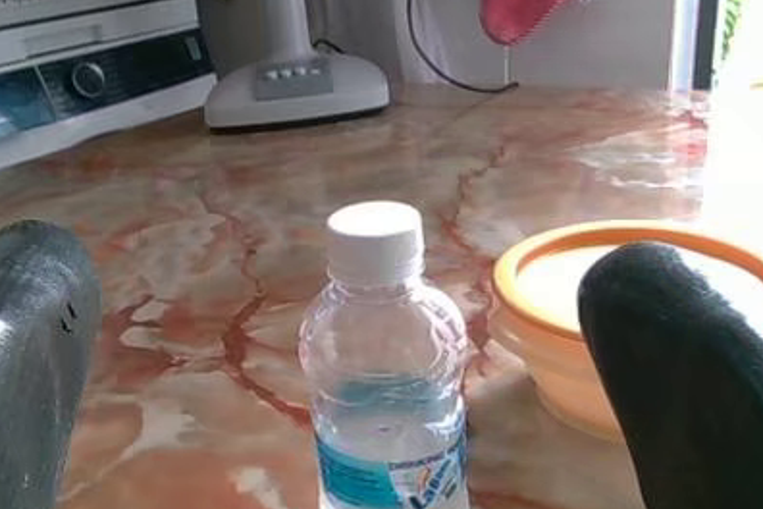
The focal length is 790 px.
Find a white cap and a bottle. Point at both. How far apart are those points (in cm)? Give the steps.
White cap: at (374, 243), depth ~ 22.8 cm
Bottle: at (384, 336), depth ~ 23.7 cm
Difference across the image ~ 2.8 cm
Depth difference = 23.7 - 22.8 = 0.9 cm
Distance = sqrt(difference across the image**2 + depth difference**2) = sqrt(2.8**2 + 0.9**2) = 2.9 cm
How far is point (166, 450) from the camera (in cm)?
37.3
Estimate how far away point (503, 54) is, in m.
1.107
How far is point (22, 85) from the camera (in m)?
1.092
